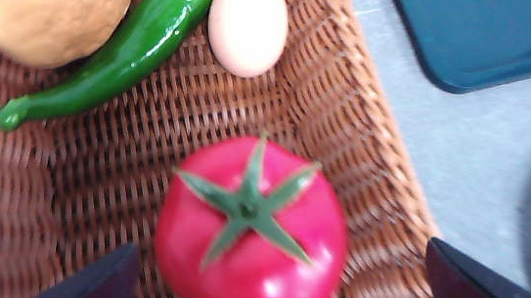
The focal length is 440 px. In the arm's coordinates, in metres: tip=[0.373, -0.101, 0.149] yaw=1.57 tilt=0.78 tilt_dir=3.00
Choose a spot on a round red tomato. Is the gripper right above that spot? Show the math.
Round red tomato: pixel (249, 238)
Going straight down, the gripper lands at: (270, 274)
Error right in the picture ≈ -0.008 m
Error up in the picture ≈ 0.013 m
Picture right, in the arm's axes = (cos(yaw), sin(yaw)) = (cos(1.57), sin(1.57)) = (0.001, 1.000)
Picture up, in the arm's axes = (-sin(yaw), cos(yaw)) = (-1.000, 0.001)
Move = error right × picture right + error up × picture up = -0.008 × (0.001, 1.000) + 0.013 × (-1.000, 0.001) = (-0.013, -0.008) m
New position = tip + move = (0.373, -0.101) + (-0.013, -0.008) = (0.360, -0.109) m
Distance to move = √((-0.013)² + (-0.008)²) = 0.015 m
Lined up (within 0.02 m)? 0.015 < 0.02, so yes
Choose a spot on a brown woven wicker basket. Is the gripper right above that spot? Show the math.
Brown woven wicker basket: pixel (355, 120)
Going straight down, the gripper lands at: (270, 274)
Error right in the picture ≈ 0.044 m
Error up in the picture ≈ 0.077 m
Picture right, in the arm's axes = (cos(yaw), sin(yaw)) = (cos(1.57), sin(1.57)) = (0.001, 1.000)
Picture up, in the arm's axes = (-sin(yaw), cos(yaw)) = (-1.000, 0.001)
Move = error right × picture right + error up × picture up = 0.044 × (0.001, 1.000) + 0.077 × (-1.000, 0.001) = (-0.077, 0.044) m
New position = tip + move = (0.373, -0.101) + (-0.077, 0.044) = (0.296, -0.057) m
Distance to move = √((-0.077)² + 0.044²) = 0.089 m
Lined up (within 0.02 m)? 0.089 ≥ 0.02, so no
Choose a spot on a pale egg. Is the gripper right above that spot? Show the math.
Pale egg: pixel (248, 22)
Going straight down, the gripper lands at: (270, 274)
Error right in the picture ≈ -0.010 m
Error up in the picture ≈ 0.131 m
Picture right, in the arm's axes = (cos(yaw), sin(yaw)) = (cos(1.57), sin(1.57)) = (0.001, 1.000)
Picture up, in the arm's axes = (-sin(yaw), cos(yaw)) = (-1.000, 0.001)
Move = error right × picture right + error up × picture up = -0.010 × (0.001, 1.000) + 0.131 × (-1.000, 0.001) = (-0.131, -0.010) m
New position = tip + move = (0.373, -0.101) + (-0.131, -0.010) = (0.242, -0.111) m
Distance to move = √((-0.131)² + (-0.010)²) = 0.131 m
Lined up (within 0.02 m)? 0.131 ≥ 0.02, so no
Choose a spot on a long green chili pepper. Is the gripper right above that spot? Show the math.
Long green chili pepper: pixel (135, 32)
Going straight down, the gripper lands at: (270, 274)
Error right in the picture ≈ -0.069 m
Error up in the picture ≈ 0.127 m
Picture right, in the arm's axes = (cos(yaw), sin(yaw)) = (cos(1.57), sin(1.57)) = (0.001, 1.000)
Picture up, in the arm's axes = (-sin(yaw), cos(yaw)) = (-1.000, 0.001)
Move = error right × picture right + error up × picture up = -0.069 × (0.001, 1.000) + 0.127 × (-1.000, 0.001) = (-0.127, -0.069) m
New position = tip + move = (0.373, -0.101) + (-0.127, -0.069) = (0.246, -0.170) m
Distance to move = √((-0.127)² + (-0.069)²) = 0.145 m
Lined up (within 0.02 m)? 0.145 ≥ 0.02, so no
